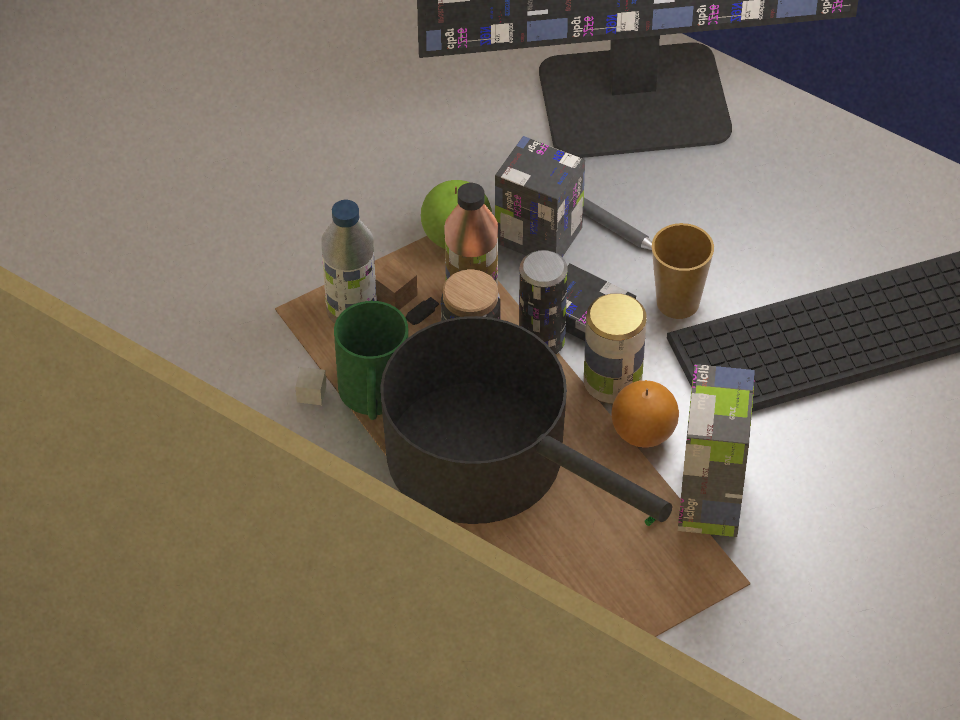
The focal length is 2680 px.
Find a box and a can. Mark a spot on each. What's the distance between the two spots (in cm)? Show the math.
Box: at (539, 198), depth ≈ 305.6 cm
Can: at (544, 297), depth ≈ 295.8 cm
Gap across the image ≈ 11.5 cm
Depth gap = 305.6 − 295.8 = 9.8 cm
Straight-line distance = √(gap across the image² + depth gap²) = √(11.5² + 9.8²) = 15.1 cm
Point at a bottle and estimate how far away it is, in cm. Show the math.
Location: (347, 260)
Edge pixels: (323, 262), (373, 258)
Span in pixels = √((373 − 323)² + (262 − 258)²) = 50 px
True span ≈ 5.6 cm
Distance from the camera = focal length × true span ÷ span in pixels = 2680 × 5.6 ÷ 50 = 300.2 cm
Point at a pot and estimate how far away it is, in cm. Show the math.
Location: (484, 423)
Edge pixels: (524, 328), (526, 509)
Span in pixels = √((526 − 524)² + (509 − 328)²) = 181 px
True span ≈ 19.8 cm
Distance from the camera = focal length × true span ÷ span in pixels = 2680 × 19.8 ÷ 181 = 293.2 cm
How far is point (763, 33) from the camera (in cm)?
448.7
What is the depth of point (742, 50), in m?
4.463
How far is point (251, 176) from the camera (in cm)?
322.5
